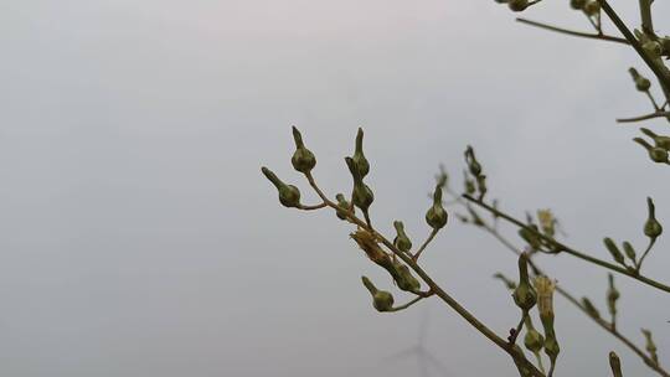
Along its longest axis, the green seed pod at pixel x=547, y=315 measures 2 cm.
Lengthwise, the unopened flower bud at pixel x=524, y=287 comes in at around 1 cm.
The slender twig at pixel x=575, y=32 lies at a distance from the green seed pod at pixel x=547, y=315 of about 7 cm.
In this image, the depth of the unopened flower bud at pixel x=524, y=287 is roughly 17 cm.
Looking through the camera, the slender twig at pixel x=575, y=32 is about 20 cm away.
